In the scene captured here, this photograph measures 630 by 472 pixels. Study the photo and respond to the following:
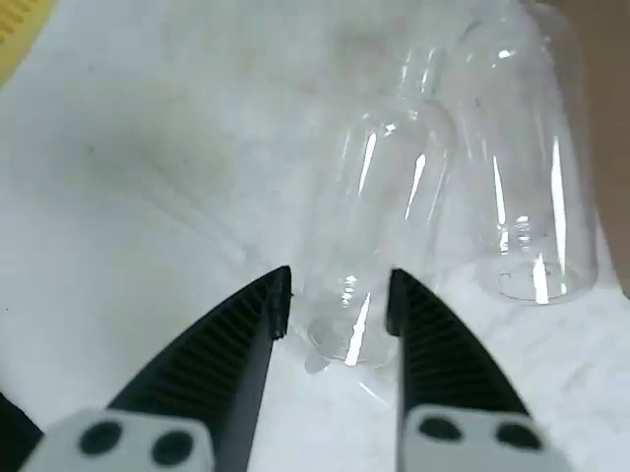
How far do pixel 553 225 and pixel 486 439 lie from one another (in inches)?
6.04

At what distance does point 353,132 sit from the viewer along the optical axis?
18.4 cm

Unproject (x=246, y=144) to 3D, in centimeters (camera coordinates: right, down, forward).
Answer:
(-2.6, -3.6, 18.7)

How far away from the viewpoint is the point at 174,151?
0.616 ft

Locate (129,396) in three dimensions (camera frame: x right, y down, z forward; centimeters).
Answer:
(-3.4, 3.2, 8.6)

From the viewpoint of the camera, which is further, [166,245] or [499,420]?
[166,245]

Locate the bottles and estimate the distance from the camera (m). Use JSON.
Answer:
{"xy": [394, 217], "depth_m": 0.197}

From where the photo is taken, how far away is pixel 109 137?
185 mm

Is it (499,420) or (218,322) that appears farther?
(218,322)

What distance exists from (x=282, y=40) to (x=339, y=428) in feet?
0.61

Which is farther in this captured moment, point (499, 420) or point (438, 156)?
point (438, 156)

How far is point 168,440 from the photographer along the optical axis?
2.88 inches

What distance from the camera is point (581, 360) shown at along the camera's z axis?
0.22m

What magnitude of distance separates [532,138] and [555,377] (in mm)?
120

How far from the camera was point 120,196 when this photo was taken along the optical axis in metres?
0.19

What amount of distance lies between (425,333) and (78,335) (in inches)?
6.88

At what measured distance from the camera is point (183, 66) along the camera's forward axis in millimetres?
179

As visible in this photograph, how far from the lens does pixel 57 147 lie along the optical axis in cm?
18.6
